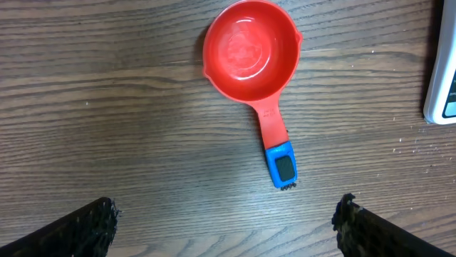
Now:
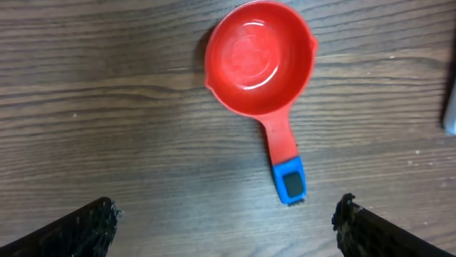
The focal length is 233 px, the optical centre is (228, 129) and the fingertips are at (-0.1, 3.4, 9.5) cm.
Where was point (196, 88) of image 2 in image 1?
[196, 79]
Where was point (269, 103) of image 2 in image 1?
[261, 91]
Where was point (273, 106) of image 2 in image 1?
[264, 93]
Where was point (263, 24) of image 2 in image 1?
[254, 21]
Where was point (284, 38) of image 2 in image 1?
[273, 33]
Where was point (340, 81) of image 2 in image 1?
[326, 73]
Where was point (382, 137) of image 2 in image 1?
[367, 125]
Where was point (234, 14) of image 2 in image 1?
[227, 12]
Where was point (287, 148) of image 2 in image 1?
[278, 132]
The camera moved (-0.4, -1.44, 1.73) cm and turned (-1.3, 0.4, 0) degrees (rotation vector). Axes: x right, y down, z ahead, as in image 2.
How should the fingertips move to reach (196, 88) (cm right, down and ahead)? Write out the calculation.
Match in image 1: (196, 79)
Lens distortion: small
Without the rotation = (196, 79) rotated by (1.3, -0.4, 0) degrees = (194, 73)
Disparity in y = 73 - 88 = -15 px
Pixels from centre = 73 - 129 = -56 px
Depth = (focal length * move down - pixels from centre * move ahead) / disparity = (233 * (-1.44) - (-56) * 1.73) / (-15) = (-335.52 - (-96.88)) / (-15) = -238.64 / (-15) = 15.9 cm
Right of the camera = (x - centre x) * depth / focal length = (196 - 228) * 15.9 / 233 = -2.2 cm
Down from the camera = (y - centre y) * depth / focal length = (88 - 129) * 15.9 / 233 = -2.8 cm
From the fingertips = (right, down, depth) - fingertips = (-2.2, -2.8, 15.9) - (-0.1, 3.4, 9.5) = (-2.1, -6.2, 6.4) cm
Would the fingertips close on that exact spot? no
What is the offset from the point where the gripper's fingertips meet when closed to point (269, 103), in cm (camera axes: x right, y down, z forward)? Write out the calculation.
Match in image 1: (261, 91)
Lens distortion: small
Without the rotation = (261, 91) rotated by (1.3, -0.4, 0) degrees = (259, 86)
Disparity in y = 86 - 103 = -17 px
Pixels from centre = 86 - 129 = -43 px
Depth = (focal length * move down - pixels from centre * move ahead) / disparity = (233 * (-1.44) - (-43) * 1.73) / (-17) = (-335.52 - (-74.39)) / (-17) = -261.13 / (-17) = 15.4 cm
Right of the camera = (x - centre x) * depth / focal length = (269 - 228) * 15.4 / 233 = 2.7 cm
Down from the camera = (y - centre y) * depth / focal length = (103 - 129) * 15.4 / 233 = -1.7 cm
From the fingertips = (right, down, depth) - fingertips = (2.7, -1.7, 15.4) - (-0.1, 3.4, 9.5) = (2.8, -5.1, 5.9) cm
Would the fingertips close on that exact spot? no
